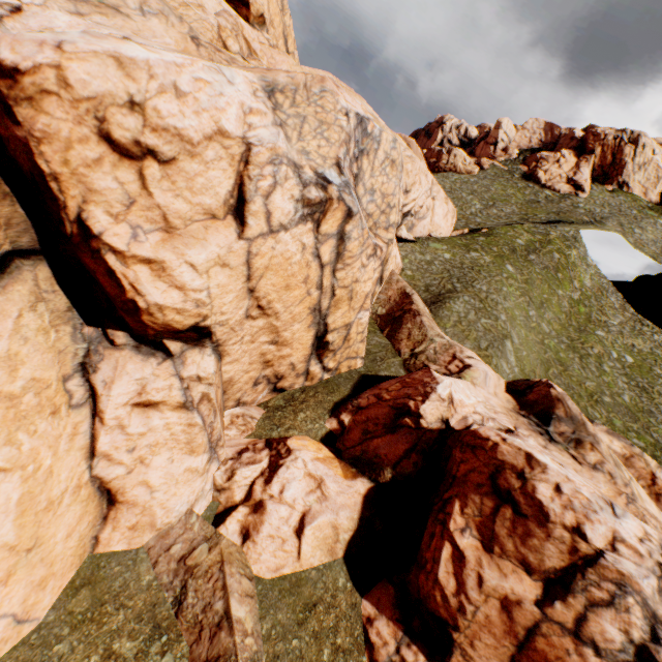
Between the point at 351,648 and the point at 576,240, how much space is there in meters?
50.8

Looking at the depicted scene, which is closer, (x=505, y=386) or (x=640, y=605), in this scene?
(x=640, y=605)

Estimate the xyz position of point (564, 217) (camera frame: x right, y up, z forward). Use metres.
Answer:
(39.75, 19.30, 56.41)

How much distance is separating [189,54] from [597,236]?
179 ft

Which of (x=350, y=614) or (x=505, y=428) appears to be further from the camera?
(x=505, y=428)

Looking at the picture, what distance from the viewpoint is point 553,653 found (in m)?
9.81

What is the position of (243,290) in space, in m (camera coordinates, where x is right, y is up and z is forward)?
(-3.48, 1.62, 13.16)

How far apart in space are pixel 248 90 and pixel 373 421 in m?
16.0

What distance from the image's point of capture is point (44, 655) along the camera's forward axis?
9328 millimetres

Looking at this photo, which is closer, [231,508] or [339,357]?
[231,508]

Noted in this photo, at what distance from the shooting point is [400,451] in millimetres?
15750

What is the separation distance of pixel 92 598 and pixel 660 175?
325ft

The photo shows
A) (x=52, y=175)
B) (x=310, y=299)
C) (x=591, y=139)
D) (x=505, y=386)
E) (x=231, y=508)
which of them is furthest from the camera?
(x=591, y=139)

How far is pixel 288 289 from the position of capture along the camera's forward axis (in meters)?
14.8

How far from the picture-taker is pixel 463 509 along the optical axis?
1284cm

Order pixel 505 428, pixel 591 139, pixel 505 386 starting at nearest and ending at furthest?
pixel 505 428
pixel 505 386
pixel 591 139

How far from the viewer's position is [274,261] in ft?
44.4

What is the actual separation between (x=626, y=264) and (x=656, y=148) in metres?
39.5

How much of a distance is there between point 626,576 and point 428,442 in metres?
7.71

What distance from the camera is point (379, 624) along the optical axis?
38.7 feet

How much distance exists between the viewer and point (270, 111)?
1320 cm

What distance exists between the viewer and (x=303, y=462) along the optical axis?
1502 cm

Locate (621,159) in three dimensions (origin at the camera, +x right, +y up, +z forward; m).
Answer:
(57.20, 33.75, 65.25)
